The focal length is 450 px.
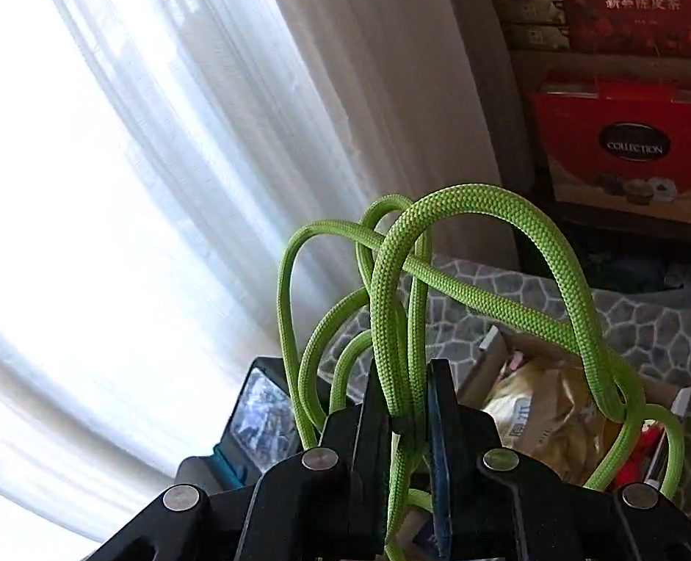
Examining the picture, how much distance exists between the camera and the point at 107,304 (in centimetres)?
52.8

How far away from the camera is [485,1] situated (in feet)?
2.094

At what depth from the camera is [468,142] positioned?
654 millimetres

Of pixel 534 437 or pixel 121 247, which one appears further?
pixel 121 247

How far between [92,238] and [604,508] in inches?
21.98

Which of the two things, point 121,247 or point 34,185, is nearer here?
point 34,185

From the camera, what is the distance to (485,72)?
27.22 inches

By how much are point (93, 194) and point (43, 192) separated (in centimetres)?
6.4

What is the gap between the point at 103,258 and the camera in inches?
19.87

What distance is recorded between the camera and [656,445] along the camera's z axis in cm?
27.2

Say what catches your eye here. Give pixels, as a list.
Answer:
- curtained window (49, 97)

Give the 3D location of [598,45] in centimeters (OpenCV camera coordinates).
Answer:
(40.1, -38.2, 57.7)

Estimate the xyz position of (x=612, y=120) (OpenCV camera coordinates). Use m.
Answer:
(0.400, -0.243, 0.568)

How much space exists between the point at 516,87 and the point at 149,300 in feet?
2.317

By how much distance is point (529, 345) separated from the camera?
356mm

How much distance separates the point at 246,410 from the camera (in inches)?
10.93

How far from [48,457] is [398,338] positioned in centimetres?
66.7

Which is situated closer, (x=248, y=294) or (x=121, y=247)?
(x=121, y=247)
